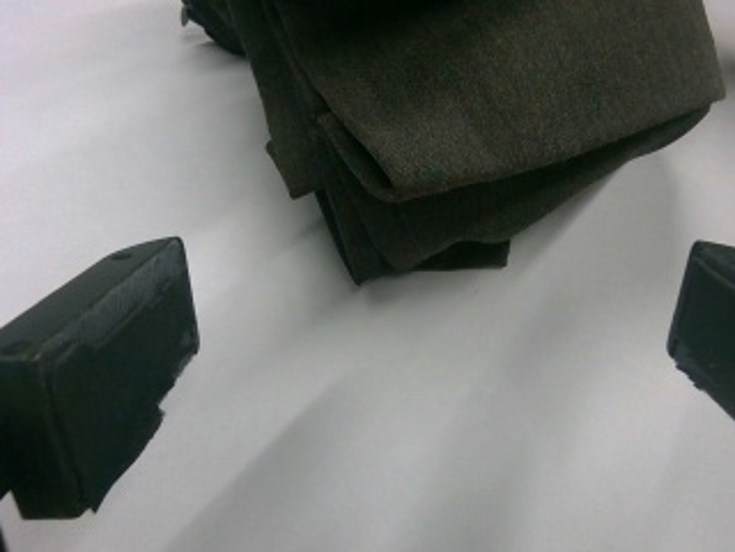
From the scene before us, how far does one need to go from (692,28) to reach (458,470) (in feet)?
0.427

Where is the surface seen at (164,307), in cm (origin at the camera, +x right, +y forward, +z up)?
(-3.3, 8.3, -0.5)

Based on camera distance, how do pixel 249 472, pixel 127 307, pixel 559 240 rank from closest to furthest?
pixel 127 307
pixel 249 472
pixel 559 240

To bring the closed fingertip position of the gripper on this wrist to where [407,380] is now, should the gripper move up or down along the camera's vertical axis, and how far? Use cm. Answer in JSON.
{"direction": "down", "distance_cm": 2.8}

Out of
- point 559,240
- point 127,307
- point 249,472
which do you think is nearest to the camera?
point 127,307

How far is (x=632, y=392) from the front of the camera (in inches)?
5.78

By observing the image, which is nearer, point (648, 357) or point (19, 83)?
point (648, 357)

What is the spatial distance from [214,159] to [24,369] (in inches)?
6.09

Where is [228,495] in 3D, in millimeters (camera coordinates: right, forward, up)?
(-32, 115, -50)

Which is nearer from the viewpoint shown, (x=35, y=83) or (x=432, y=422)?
(x=432, y=422)

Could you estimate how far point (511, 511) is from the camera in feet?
0.391

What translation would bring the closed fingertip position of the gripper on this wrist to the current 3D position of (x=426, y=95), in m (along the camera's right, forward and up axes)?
(-0.003, 0.002, 0.043)

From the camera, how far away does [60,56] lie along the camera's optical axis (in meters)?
0.242

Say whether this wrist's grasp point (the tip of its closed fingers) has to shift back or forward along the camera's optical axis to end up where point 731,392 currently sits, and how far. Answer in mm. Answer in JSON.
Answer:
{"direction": "back", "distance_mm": 38}

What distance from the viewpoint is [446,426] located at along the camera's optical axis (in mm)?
133

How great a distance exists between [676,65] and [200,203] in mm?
153

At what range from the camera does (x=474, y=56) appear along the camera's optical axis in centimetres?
11.5

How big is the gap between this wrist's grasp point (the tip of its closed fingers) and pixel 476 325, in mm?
53

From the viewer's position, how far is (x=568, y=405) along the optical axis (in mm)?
141

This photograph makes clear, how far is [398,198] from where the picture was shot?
10.0cm

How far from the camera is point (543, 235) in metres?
0.193

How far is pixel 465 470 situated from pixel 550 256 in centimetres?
9.4

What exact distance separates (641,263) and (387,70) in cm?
13.1

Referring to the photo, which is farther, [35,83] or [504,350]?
[35,83]

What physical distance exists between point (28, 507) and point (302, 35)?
4.43 inches

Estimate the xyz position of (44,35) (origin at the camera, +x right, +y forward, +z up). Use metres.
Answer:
(-0.158, 0.252, 0.118)

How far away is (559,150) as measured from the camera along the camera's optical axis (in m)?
0.109
